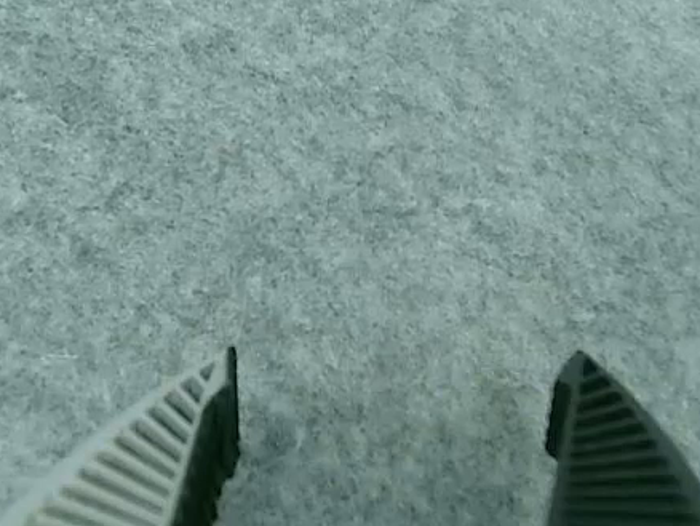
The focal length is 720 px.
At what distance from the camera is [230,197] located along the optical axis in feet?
0.622

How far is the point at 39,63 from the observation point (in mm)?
182

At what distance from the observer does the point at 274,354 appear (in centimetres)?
17.8

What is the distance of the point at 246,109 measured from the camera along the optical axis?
0.202 meters

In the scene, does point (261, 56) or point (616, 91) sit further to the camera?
point (616, 91)

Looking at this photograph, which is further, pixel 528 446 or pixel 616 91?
pixel 616 91

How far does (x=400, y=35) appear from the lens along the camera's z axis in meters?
0.236

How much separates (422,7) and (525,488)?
157mm

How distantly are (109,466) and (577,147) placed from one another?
0.196 meters

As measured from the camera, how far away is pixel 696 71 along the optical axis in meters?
0.290

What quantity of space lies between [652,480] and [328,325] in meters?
0.101

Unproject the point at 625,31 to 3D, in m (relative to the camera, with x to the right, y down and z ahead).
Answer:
(0.106, -0.089, 0.282)

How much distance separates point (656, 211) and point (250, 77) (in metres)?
0.144

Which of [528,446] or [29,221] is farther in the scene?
[528,446]

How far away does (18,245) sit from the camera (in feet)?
0.536

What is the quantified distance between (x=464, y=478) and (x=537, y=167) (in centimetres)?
10.5

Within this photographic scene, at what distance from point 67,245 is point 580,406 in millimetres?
119

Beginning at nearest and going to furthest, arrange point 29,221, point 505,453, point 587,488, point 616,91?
point 587,488, point 29,221, point 505,453, point 616,91

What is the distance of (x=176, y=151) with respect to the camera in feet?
0.618

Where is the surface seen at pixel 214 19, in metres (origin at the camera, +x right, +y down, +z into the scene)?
(-0.040, -0.072, 0.209)

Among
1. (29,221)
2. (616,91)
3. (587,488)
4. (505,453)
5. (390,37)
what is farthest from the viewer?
(616,91)

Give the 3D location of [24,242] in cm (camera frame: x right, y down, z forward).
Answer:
(-7.6, -0.5, 16.4)

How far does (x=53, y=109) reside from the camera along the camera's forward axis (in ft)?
0.588
